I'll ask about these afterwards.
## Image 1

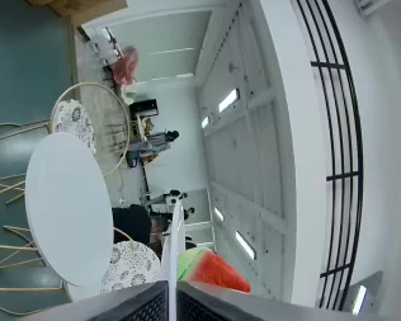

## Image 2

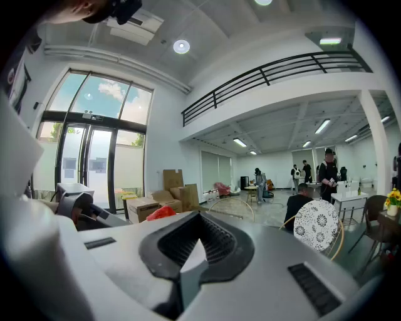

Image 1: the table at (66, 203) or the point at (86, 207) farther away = point at (86, 207)
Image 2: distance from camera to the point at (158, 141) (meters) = 2.82
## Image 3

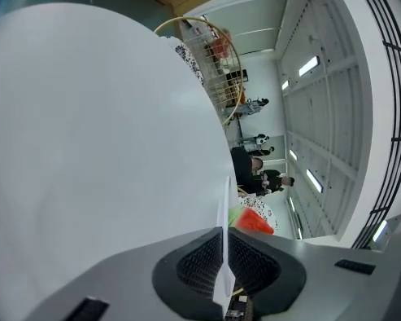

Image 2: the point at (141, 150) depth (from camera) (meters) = 2.79
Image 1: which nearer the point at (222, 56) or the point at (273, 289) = point at (273, 289)
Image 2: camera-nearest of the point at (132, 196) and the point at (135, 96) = point at (132, 196)
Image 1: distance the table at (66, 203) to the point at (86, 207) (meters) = 0.13
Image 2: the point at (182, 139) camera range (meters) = 3.21
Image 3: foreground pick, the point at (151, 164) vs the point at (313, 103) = point at (151, 164)
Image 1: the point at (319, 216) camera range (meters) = 2.20
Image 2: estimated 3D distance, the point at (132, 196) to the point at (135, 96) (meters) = 3.25
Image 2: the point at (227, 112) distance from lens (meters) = 2.06
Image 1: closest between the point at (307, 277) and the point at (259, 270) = point at (307, 277)
